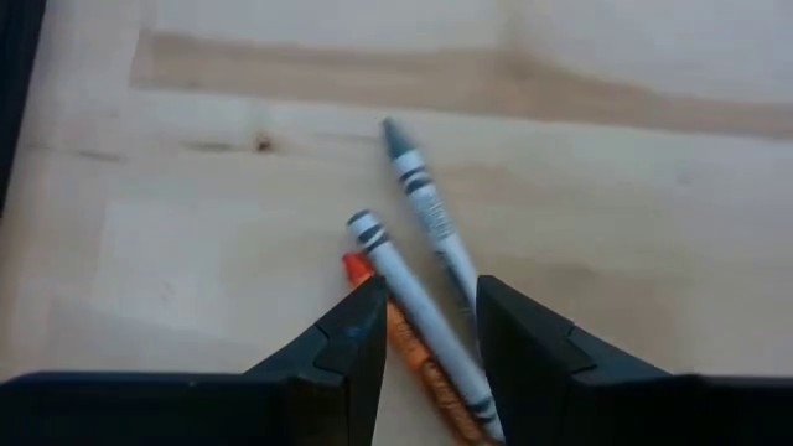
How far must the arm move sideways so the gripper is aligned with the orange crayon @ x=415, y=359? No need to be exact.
5 mm to the left
